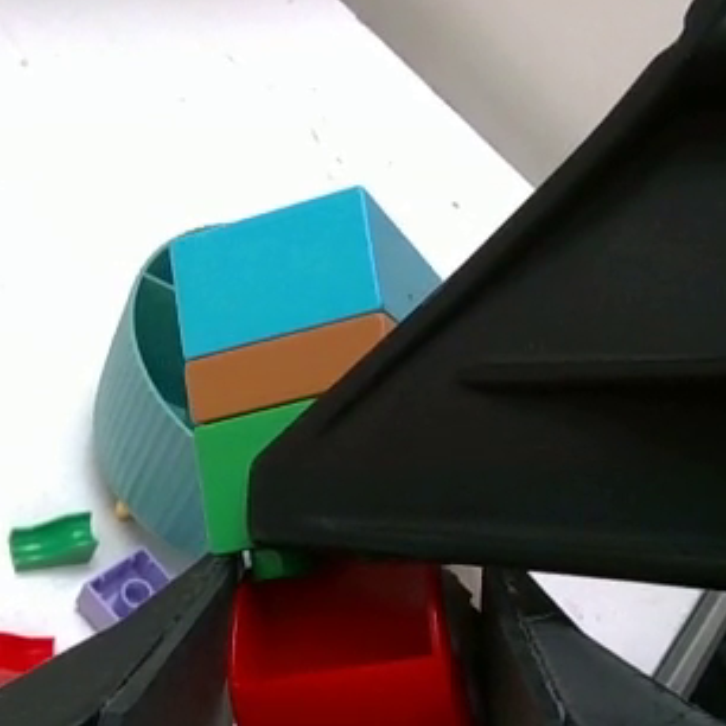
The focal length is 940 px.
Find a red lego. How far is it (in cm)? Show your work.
Pixel: (347, 677)
Endpoints: (235, 716), (465, 672)
Apparent span = sqrt((465 - 235)^2 + (716 - 672)^2) = 234 px
Real span: about 3.3 cm
Distance from the camera = focal length * real span / apparent span = 940 * 3.3 / 234 = 13.3 cm
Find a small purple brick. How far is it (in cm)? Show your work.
Pixel: (115, 594)
Endpoints: (82, 615), (157, 565)
Apparent span = sqrt((157 - 82)^2 + (615 - 565)^2) = 90 px
Real span: about 3.7 cm
Distance from the camera = focal length * real span / apparent span = 940 * 3.7 / 90 = 38.6 cm
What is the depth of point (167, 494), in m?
0.382
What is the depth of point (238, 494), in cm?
13.2
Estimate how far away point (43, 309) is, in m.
0.467
